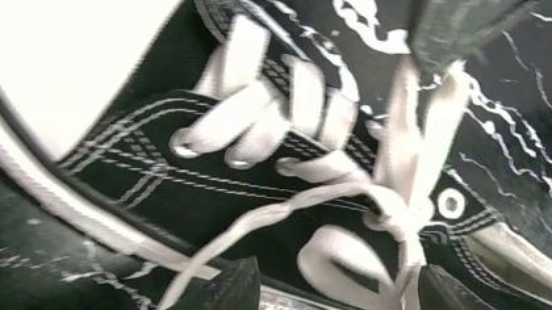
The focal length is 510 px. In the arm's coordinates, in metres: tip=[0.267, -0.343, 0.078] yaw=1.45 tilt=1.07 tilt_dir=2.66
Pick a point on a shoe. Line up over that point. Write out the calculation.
Shoe: at (124, 72)
Going straight down, the gripper lands at: (333, 275)
Error right in the image ~ -0.060 m
Error up in the image ~ 0.054 m
Image right, in the arm's axes = (cos(yaw), sin(yaw)) = (cos(1.45), sin(1.45)) = (0.121, 0.993)
Image up, in the arm's axes = (-sin(yaw), cos(yaw)) = (-0.993, 0.121)
Move = error right * image right + error up * image up = -0.060 * (0.121, 0.993) + 0.054 * (-0.993, 0.121) = (-0.061, -0.053) m
Target = tip + move = (0.267, -0.343) + (-0.061, -0.053) = (0.206, -0.396) m
Length of the move = sqrt((-0.061)**2 + (-0.053)**2) = 0.081 m
Lined up to begin with (within 0.02 m)? 0.081 >= 0.02, so no
